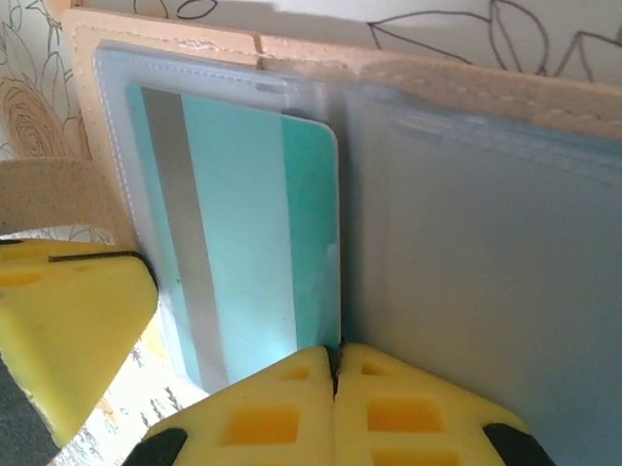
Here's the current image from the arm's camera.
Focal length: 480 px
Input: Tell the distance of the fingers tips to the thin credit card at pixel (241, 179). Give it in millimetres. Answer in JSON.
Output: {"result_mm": 41}
